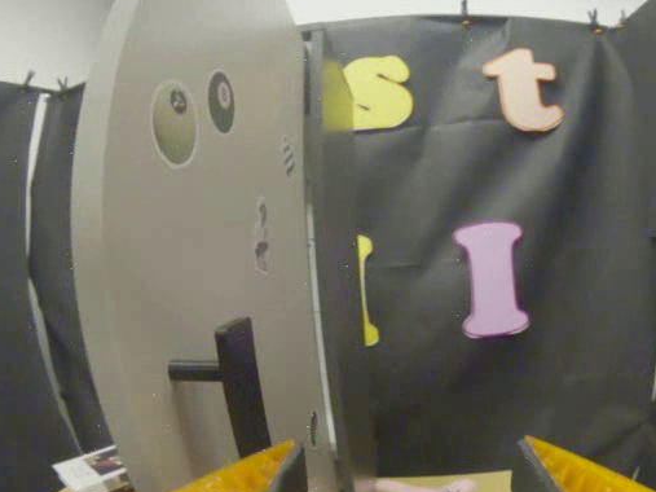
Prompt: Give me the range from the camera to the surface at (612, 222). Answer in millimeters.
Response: About 832 millimeters

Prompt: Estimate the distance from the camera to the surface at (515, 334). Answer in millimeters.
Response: About 890 millimeters

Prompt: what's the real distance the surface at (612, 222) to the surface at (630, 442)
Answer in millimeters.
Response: About 695 millimeters

